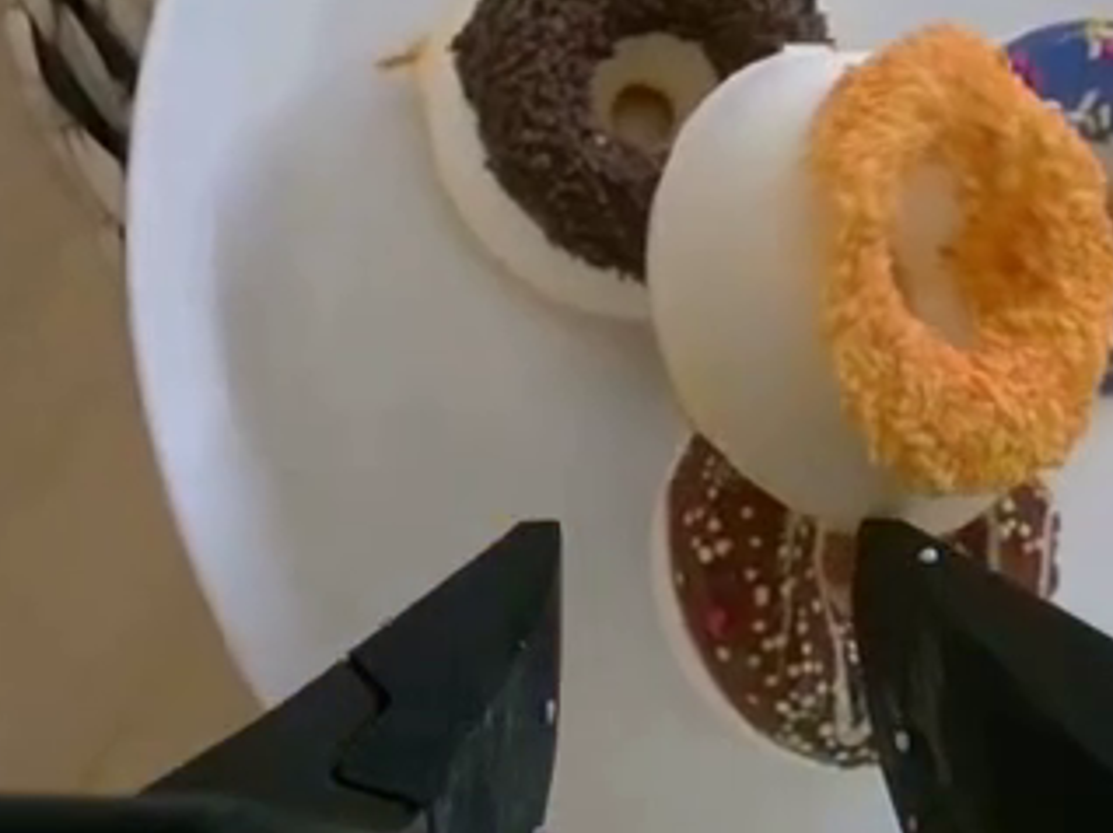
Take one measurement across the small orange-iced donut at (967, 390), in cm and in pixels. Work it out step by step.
Actual span ≈ 4.3 cm
Opposite edges: (952, 28), (985, 489)
Span in the image = sqrt((985 - 952)^2 + (489 - 28)^2) = 462 px
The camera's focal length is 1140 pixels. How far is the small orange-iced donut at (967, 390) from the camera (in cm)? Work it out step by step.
Depth = focal length * actual span / span in the image = 1140 * 4.3 / 462 = 10.6 cm
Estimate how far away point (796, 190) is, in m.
0.101
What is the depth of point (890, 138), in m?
0.101
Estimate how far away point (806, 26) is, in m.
0.131
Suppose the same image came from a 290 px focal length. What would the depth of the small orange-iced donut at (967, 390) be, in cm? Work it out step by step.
Depth = focal length * actual span / span in the image = 290 * 4.3 / 462 = 2.7 cm
